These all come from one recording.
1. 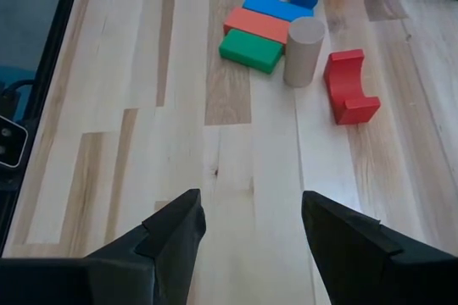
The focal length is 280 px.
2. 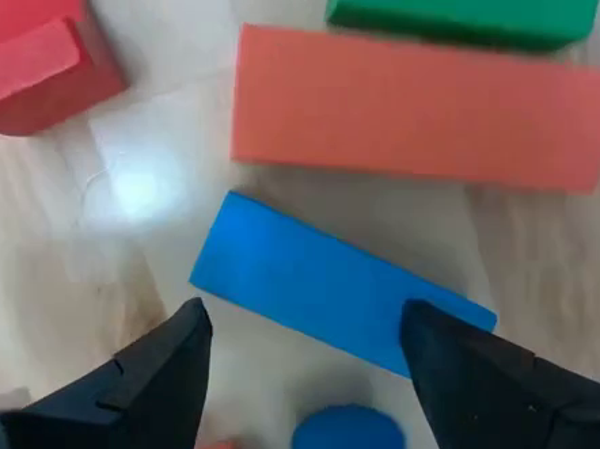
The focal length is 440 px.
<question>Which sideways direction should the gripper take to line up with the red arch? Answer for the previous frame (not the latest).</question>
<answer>right</answer>
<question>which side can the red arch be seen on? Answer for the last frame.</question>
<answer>left</answer>
